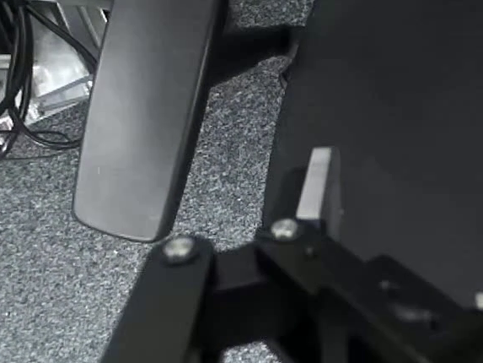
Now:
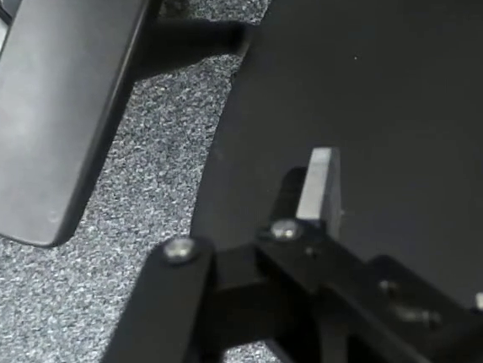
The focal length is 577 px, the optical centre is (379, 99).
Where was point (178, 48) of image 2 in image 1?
[237, 56]
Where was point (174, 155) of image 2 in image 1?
[234, 156]
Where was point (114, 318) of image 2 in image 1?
hidden
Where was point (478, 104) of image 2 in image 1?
out of view
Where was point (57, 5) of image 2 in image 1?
[137, 31]
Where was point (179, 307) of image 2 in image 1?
on the gripper
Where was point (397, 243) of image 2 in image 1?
[454, 217]
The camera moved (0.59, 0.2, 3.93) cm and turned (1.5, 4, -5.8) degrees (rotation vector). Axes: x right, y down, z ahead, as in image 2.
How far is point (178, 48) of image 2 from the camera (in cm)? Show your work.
Same point in image 1: (237, 56)
Lens distortion: small
Without the rotation = (237, 56) rotated by (-1.5, -4, 5.8) degrees = (198, 54)
Disparity in x = 198 - 178 = 20 px
Pixels from centre = 198 - 379 = -181 px
Depth = (focal length * move right - pixels from centre * move ahead) / disparity = (577 * 0.59 - (-181) * 3.93) / 20 = (340.43 - (-711.33)) / 20 = 1051.76 / 20 = 52.6 cm
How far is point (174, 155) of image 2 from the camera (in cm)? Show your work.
Same point in image 1: (234, 156)
Lens distortion: small
Without the rotation = (234, 156) rotated by (-1.5, -4, 5.8) degrees = (184, 155)
Disparity in x = 184 - 174 = 10 px
Pixels from centre = 184 - 379 = -195 px
Depth = (focal length * move right - pixels from centre * move ahead) / disparity = (577 * 0.59 - (-195) * 3.93) / 10 = (340.43 - (-766.35)) / 10 = 1106.78 / 10 = 110.7 cm
